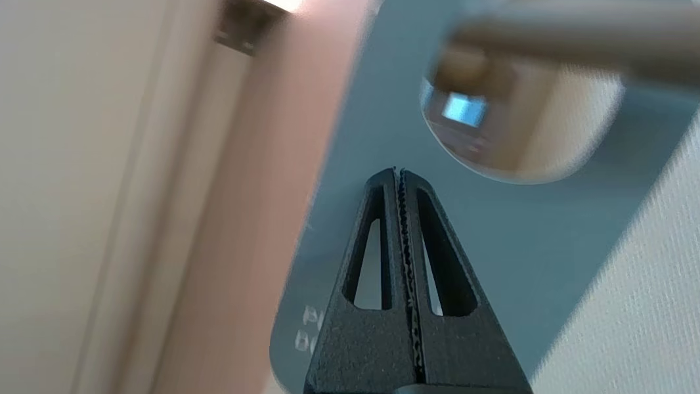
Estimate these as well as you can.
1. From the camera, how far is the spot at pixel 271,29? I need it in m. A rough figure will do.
0.46 m.
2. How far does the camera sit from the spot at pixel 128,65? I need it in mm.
407 mm.
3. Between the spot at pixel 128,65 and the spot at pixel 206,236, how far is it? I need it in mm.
213 mm.
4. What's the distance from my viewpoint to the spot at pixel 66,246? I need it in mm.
471 mm.
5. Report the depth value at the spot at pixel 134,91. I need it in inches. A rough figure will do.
17 in.
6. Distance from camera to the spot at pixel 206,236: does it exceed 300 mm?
Yes.
